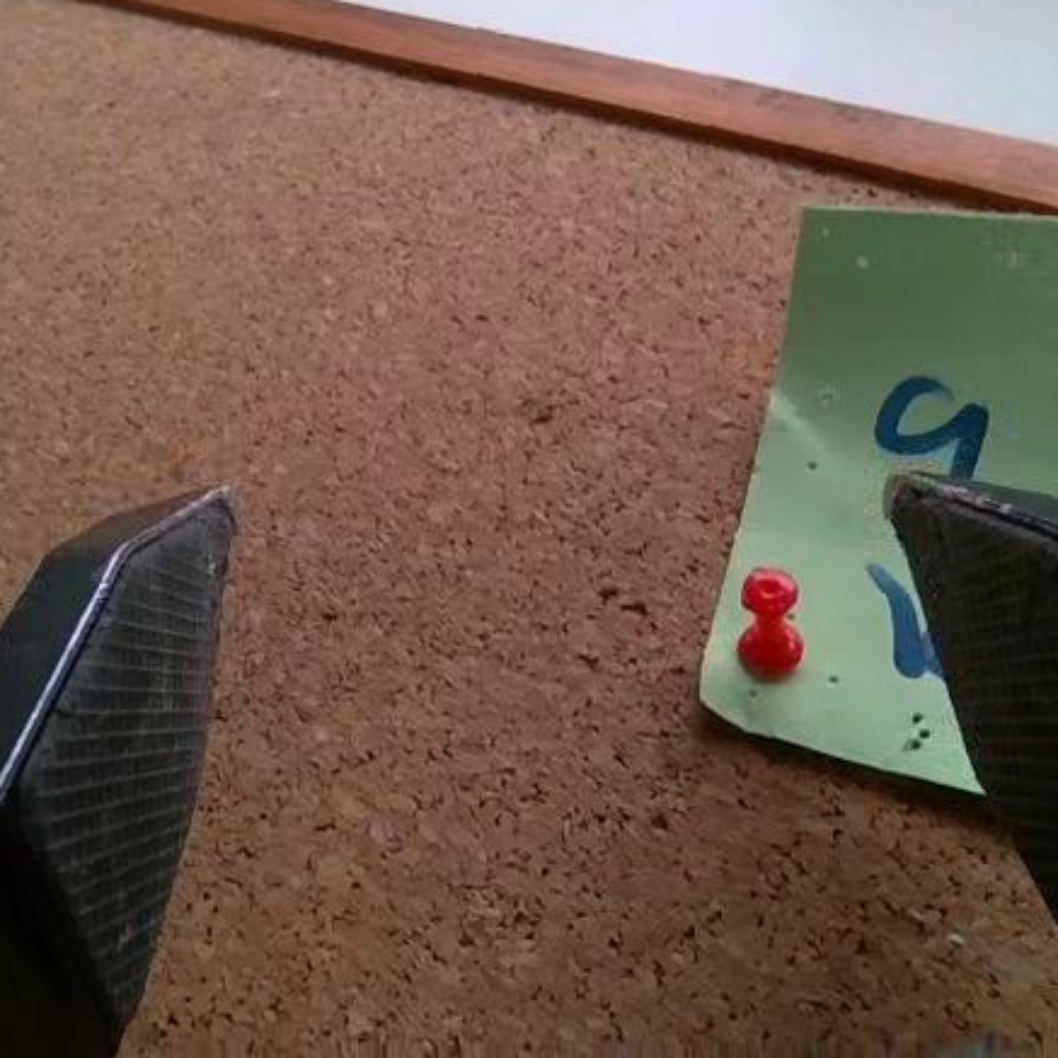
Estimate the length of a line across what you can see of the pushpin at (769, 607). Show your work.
True size ~ 1.3 cm
Edges: (769, 567), (769, 679)
Apparent size = 679 - 567 = 112 px
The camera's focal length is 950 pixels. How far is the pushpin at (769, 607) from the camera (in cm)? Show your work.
Distance from the camera = focal length * true size / apparent size = 950 * 1.3 / 112 = 11.0 cm
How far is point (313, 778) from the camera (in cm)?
11.2
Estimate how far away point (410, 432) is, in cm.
14.4
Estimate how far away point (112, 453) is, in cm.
14.9
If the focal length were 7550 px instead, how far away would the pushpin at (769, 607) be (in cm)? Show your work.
Distance from the camera = focal length * true size / apparent size = 7550 * 1.3 / 112 = 87.6 cm
